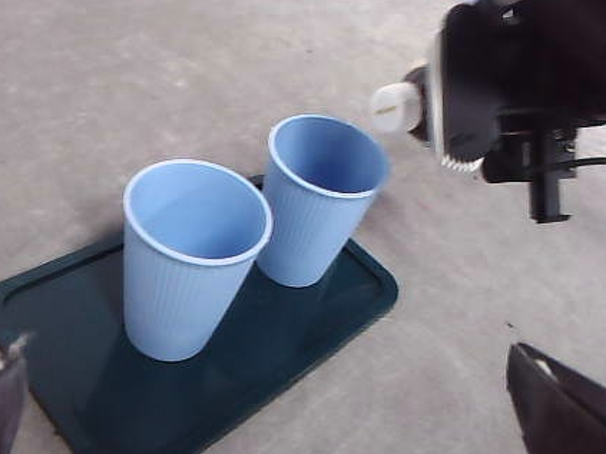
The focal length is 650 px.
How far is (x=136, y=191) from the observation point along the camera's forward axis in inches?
14.18

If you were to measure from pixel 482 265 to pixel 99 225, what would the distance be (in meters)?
0.323

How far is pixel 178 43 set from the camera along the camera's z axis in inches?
27.25

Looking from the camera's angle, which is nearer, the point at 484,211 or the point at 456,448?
the point at 456,448

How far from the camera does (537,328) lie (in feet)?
1.771

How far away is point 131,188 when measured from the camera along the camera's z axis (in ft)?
1.160

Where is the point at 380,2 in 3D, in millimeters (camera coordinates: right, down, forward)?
(109, -318, 919)

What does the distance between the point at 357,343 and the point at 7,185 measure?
287mm

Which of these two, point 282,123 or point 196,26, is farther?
point 196,26

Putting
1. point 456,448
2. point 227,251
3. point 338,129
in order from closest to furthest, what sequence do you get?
1. point 227,251
2. point 456,448
3. point 338,129

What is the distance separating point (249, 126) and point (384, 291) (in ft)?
0.723

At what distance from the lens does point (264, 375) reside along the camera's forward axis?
427 mm

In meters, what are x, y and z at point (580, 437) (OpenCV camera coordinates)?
(0.040, 0.031, 0.099)

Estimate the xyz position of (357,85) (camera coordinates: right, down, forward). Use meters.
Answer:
(0.062, -0.162, 0.740)

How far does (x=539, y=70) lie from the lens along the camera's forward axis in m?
0.333

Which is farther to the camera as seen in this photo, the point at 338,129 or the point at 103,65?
the point at 103,65

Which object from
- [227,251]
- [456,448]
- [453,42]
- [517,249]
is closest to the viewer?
[453,42]

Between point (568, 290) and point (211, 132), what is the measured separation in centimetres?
34.8

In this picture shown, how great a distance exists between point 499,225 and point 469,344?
6.32 inches

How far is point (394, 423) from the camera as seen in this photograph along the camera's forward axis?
43.5 cm

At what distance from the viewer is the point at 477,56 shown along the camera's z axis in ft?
1.054

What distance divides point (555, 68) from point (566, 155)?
0.180 feet

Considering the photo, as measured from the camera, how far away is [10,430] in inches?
4.52
